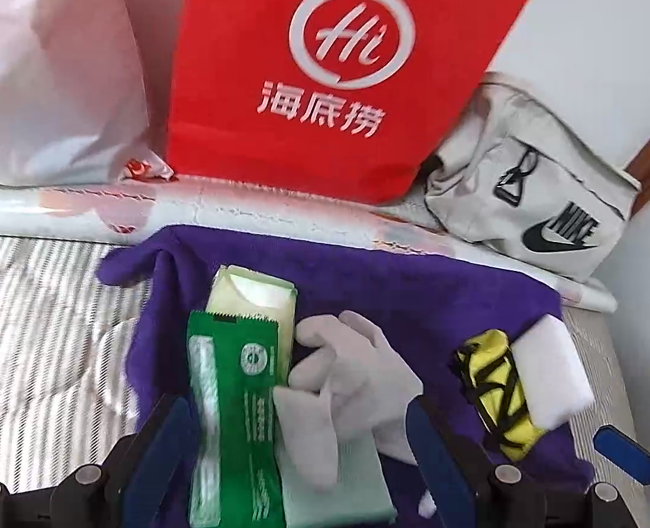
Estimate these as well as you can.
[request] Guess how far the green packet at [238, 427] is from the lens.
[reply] 17 centimeters
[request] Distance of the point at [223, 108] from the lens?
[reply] 25 centimeters
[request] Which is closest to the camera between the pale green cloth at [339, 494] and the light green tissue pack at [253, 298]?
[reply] the pale green cloth
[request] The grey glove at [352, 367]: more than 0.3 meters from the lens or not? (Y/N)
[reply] N
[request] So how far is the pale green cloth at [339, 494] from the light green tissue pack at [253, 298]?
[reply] 12 centimeters
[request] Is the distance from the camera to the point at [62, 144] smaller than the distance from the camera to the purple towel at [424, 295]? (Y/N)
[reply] Y
